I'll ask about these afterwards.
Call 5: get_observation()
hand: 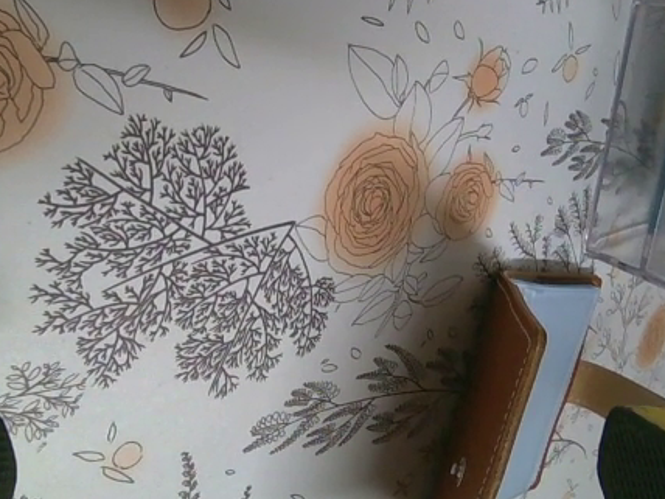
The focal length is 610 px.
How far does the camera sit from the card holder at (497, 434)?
~0.168m

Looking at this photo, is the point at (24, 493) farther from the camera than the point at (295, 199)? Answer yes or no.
no

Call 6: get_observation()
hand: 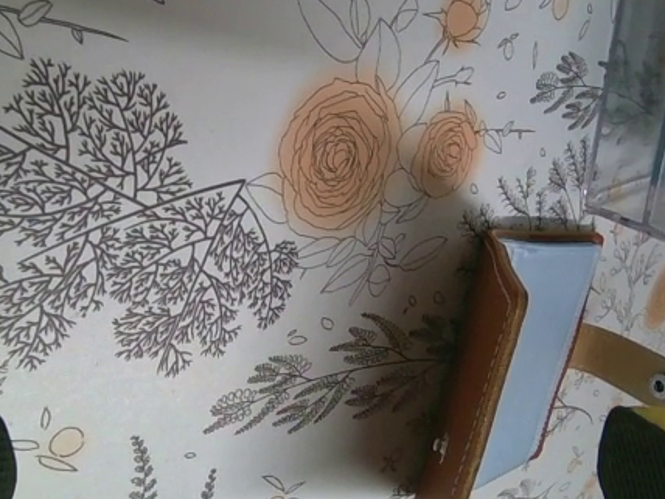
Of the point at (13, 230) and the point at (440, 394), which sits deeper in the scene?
the point at (440, 394)

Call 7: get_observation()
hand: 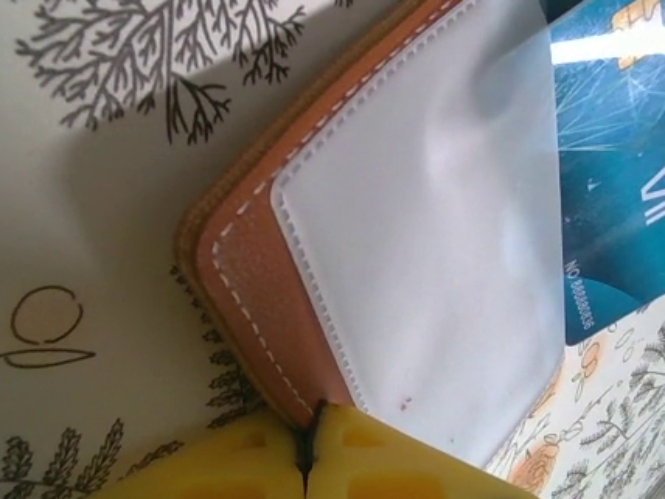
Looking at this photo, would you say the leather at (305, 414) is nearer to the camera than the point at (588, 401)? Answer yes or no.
yes

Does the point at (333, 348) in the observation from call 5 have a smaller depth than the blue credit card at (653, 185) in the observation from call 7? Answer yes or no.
no

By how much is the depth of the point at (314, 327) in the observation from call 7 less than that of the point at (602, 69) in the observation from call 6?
0.141m

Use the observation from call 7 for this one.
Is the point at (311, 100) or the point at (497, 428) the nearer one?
the point at (311, 100)

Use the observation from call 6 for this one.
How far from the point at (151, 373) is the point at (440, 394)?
~0.117m

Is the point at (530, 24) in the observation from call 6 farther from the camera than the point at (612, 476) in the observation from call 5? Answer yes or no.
yes

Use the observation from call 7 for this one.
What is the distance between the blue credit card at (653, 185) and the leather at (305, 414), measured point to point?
~0.083m

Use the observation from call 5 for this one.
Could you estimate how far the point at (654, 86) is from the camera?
~0.235m

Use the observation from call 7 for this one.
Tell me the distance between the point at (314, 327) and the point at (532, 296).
~0.060m

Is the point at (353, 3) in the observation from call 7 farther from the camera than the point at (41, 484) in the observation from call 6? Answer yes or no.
no

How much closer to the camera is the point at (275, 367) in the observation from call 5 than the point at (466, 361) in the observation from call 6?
0.027m

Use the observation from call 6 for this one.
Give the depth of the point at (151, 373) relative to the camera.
~0.136m

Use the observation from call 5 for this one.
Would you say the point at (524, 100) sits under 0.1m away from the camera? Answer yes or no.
no

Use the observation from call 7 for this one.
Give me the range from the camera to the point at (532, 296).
~0.124m

